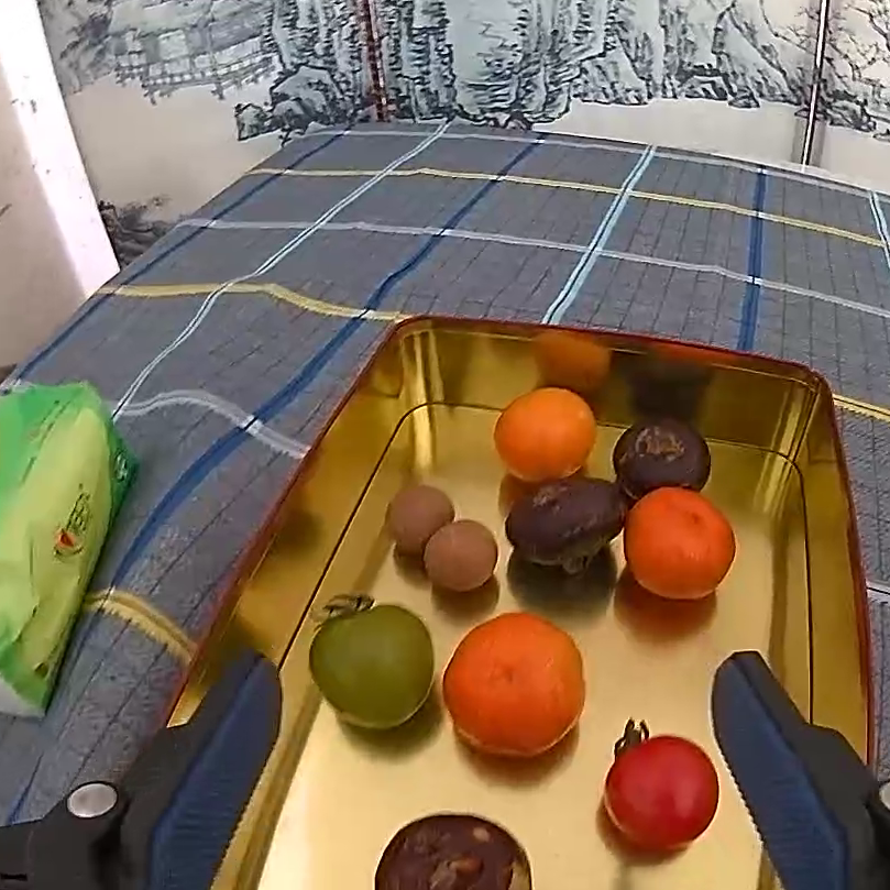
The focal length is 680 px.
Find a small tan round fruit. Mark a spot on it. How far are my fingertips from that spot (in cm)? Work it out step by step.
Where the fingertips would meet: pixel (494, 657), depth ~ 13.1 cm
Small tan round fruit: pixel (460, 556), depth ~ 22.7 cm
Ahead = object depth - fingertip depth = 22.7 - 13.1 = 9.6 cm
Right of the fingertips ~ -1.2 cm
Down from the fingertips ~ -1.0 cm
Distance = sqrt(ahead**2 + right**2 + down**2) = sqrt(9.6**2 + (-1.2)**2 + (-1.0)**2) = 9.7 cm
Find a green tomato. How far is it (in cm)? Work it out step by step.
Position in the image: (369, 655)
Edges: (309, 654), (434, 674)
Span in pixels = sqrt((434 - 309)**2 + (674 - 654)**2) = 127 px
Physical span ~ 3.7 cm
Distance = focal length * physical span / span in pixels = 680 * 3.7 / 127 = 19.8 cm
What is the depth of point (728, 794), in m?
0.183
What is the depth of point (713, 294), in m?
0.373
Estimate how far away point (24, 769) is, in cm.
18.5
